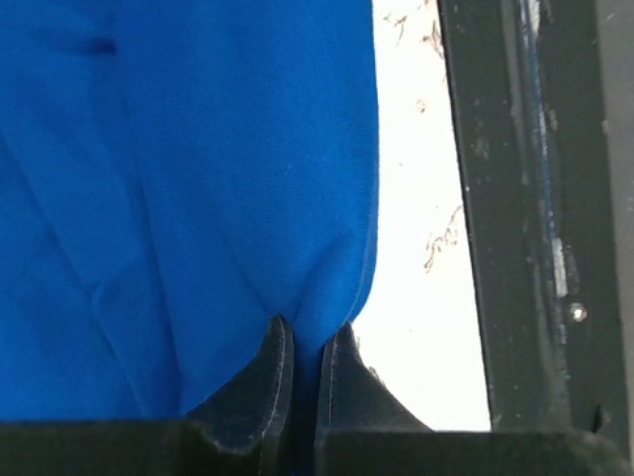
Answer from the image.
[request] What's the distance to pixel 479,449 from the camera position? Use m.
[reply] Approx. 0.031 meters
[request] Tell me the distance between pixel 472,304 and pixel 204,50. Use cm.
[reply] Approx. 18.9 centimeters
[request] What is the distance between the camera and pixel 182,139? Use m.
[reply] Approx. 0.151 meters
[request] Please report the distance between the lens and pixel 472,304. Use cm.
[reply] Approx. 26.9 centimeters
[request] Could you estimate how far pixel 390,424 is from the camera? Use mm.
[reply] Approx. 74 millimeters
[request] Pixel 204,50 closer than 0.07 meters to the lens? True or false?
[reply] False
